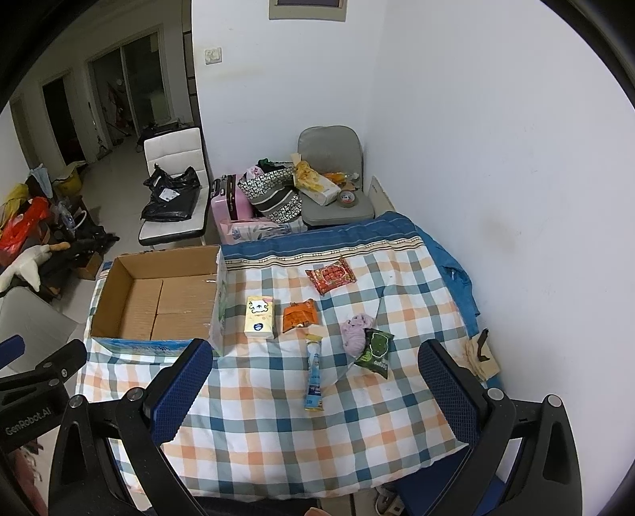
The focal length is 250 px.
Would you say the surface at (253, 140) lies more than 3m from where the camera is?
No
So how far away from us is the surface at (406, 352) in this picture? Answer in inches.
21.0
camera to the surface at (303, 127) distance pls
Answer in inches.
50.7
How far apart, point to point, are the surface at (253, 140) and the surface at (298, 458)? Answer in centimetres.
147.3
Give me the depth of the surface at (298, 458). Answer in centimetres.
36.2
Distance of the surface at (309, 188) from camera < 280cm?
Yes
